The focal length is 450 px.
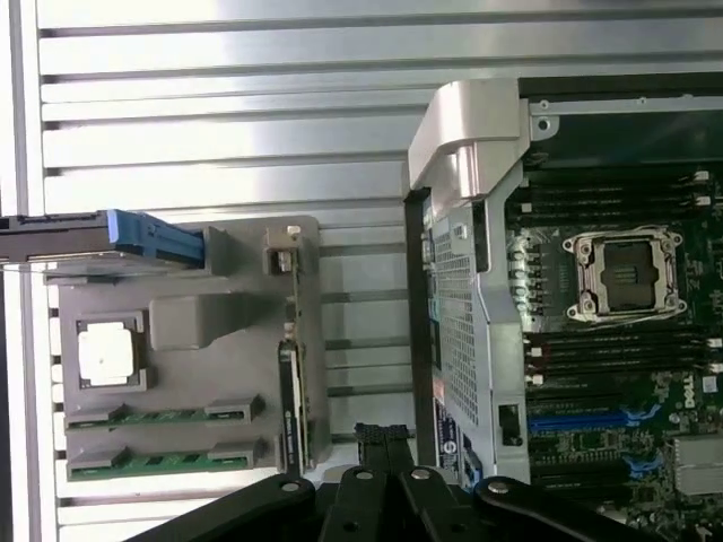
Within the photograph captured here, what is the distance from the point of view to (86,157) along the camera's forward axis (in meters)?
0.377

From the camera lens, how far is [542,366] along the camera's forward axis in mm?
360

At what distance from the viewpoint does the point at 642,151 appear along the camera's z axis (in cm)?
33.2

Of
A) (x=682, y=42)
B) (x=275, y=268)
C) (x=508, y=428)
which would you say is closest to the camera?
(x=508, y=428)

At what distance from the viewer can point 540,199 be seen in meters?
0.364

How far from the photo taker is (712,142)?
31.1cm

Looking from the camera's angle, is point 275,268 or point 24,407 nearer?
point 275,268

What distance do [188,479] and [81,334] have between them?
147mm

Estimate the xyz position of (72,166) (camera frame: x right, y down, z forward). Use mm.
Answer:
(-247, -94, 377)

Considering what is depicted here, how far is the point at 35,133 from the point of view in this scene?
376 mm

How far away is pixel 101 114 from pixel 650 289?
486 mm

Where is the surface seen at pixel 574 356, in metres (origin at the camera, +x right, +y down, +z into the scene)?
(0.175, 0.066, 0.362)

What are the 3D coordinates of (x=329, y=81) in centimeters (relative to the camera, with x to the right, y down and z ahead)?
(-2.7, -16.8, 38.3)

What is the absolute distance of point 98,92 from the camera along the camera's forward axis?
0.378 metres

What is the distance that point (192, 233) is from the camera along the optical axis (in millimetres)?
325

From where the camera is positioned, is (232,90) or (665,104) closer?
(665,104)

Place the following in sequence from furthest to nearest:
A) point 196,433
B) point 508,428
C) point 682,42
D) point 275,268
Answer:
point 682,42, point 196,433, point 275,268, point 508,428

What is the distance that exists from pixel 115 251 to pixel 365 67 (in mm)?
266

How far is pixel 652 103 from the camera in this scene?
219 mm

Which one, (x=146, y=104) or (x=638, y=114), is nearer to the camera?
(x=638, y=114)

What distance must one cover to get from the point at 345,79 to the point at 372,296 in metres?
0.189

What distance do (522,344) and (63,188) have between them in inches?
15.11

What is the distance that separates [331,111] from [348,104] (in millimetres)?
16
